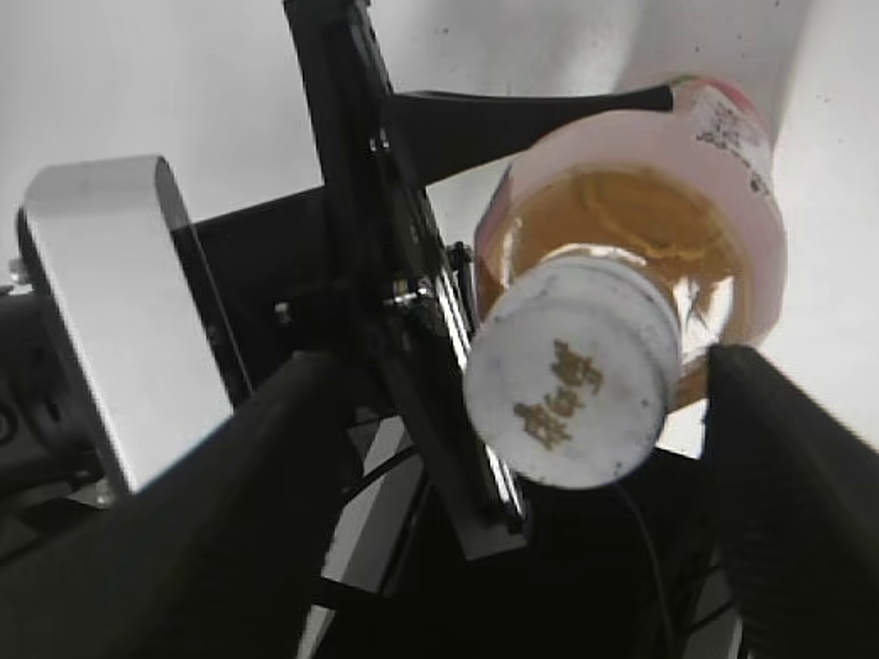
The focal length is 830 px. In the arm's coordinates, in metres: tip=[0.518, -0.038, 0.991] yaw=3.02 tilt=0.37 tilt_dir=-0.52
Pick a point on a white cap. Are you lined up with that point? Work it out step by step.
White cap: pixel (573, 362)
Where the gripper would land: (523, 411)
Error right in the image ≈ 0.010 m
Error up in the image ≈ 0.013 m
Image right, in the arm's axes = (cos(yaw), sin(yaw)) = (cos(3.02), sin(3.02)) = (-0.993, 0.121)
Image up, in the arm's axes = (-sin(yaw), cos(yaw)) = (-0.121, -0.993)
Move = error right · image right + error up · image up = 0.010 · (-0.993, 0.121) + 0.013 · (-0.121, -0.993) = (-0.012, -0.012) m
Goal = tip + move = (0.518, -0.038) + (-0.012, -0.012) = (0.506, -0.050) m
Length of the move = √((-0.012)² + (-0.012)²) = 0.017 m
Lined up (within 0.02 m)? 0.017 < 0.02, so yes
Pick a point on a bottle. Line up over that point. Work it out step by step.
Bottle: pixel (631, 242)
Where the gripper would land: (523, 411)
Error right in the image ≈ 0.011 m
Error up in the image ≈ 0.019 m
Image right, in the arm's axes = (cos(yaw), sin(yaw)) = (cos(3.02), sin(3.02)) = (-0.993, 0.121)
Image up, in the arm's axes = (-sin(yaw), cos(yaw)) = (-0.121, -0.993)
Move = error right · image right + error up · image up = 0.011 · (-0.993, 0.121) + 0.019 · (-0.121, -0.993) = (-0.013, -0.018) m
Goal = tip + move = (0.518, -0.038) + (-0.013, -0.018) = (0.505, -0.056) m
Length of the move = √((-0.013)² + (-0.018)²) = 0.022 m
Lined up before the move (within 0.02 m)? 0.022 ≥ 0.02, so no
